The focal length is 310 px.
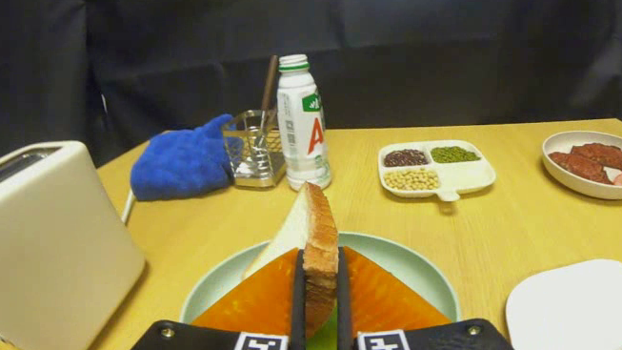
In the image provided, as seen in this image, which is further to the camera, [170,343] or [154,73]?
[154,73]

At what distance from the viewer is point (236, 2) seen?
23.11 inches

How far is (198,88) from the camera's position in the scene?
728 mm

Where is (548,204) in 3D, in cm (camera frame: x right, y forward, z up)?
(30.0, 31.5, -5.8)

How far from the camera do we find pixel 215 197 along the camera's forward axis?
0.434 m

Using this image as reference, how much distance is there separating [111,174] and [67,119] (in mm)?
518

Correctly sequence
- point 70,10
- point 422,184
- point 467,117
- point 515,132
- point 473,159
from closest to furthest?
point 422,184 < point 473,159 < point 515,132 < point 467,117 < point 70,10

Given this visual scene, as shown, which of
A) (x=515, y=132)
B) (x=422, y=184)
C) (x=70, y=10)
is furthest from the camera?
(x=70, y=10)

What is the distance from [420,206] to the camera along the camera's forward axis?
369 mm

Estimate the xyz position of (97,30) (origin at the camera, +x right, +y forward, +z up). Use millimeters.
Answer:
(-712, 735, 497)

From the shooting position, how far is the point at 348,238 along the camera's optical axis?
280 millimetres

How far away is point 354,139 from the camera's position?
0.600 metres

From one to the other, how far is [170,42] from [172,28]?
0.045m

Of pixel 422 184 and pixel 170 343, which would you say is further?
pixel 422 184

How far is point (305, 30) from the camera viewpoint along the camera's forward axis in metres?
0.573

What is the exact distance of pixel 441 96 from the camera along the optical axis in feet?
1.861

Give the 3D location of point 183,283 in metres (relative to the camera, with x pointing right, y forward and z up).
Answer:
(-0.121, 0.267, -0.124)

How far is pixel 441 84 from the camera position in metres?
0.553

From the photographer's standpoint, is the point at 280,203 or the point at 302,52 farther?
the point at 302,52

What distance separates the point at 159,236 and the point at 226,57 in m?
0.514

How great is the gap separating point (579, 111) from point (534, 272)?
539 millimetres

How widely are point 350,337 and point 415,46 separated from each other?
1.927ft

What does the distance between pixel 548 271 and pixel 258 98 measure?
66.0 centimetres
